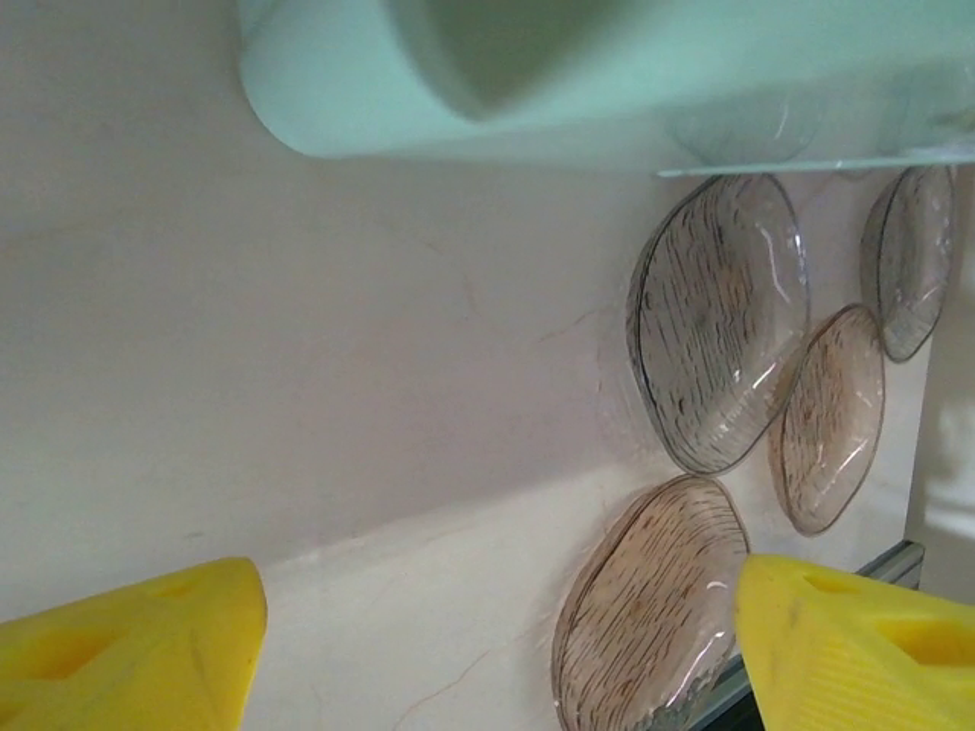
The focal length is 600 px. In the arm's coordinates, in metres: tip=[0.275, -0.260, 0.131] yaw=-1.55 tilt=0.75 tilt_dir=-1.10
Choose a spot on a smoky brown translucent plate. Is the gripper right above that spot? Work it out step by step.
Smoky brown translucent plate: pixel (824, 437)
Spot straight below the gripper: (261, 443)
Offset right in the image ≈ 0.346 m
Offset up in the image ≈ -0.058 m
Image right, in the arm's axes = (cos(yaw), sin(yaw)) = (cos(-1.55), sin(-1.55)) = (0.021, -1.000)
Image up, in the arm's axes = (-sin(yaw), cos(yaw)) = (1.000, 0.021)
Move = offset right · image right + offset up · image up = 0.346 · (0.021, -1.000) + (-0.058) · (1.000, 0.021) = (-0.051, -0.347) m
Target = tip + move = (0.275, -0.260) + (-0.051, -0.347) = (0.224, -0.607) m
Distance to move = √((-0.051)² + (-0.347)²) = 0.351 m
Lined up (within 0.02 m)? 0.351 ≥ 0.02, so no
